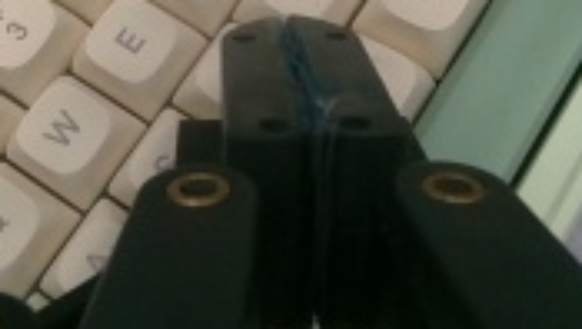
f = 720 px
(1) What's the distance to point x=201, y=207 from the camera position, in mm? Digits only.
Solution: 74
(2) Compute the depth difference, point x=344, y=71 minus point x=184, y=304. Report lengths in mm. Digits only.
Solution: 33
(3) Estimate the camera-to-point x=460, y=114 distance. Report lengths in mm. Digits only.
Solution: 116
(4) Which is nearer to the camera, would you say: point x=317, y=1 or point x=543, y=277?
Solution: point x=543, y=277
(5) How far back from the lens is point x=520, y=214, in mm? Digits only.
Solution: 75
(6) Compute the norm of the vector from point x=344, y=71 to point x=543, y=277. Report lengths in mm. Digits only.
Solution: 39
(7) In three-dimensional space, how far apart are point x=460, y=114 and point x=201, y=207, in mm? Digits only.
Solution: 57
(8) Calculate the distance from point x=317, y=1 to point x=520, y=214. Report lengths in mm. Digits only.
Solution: 59
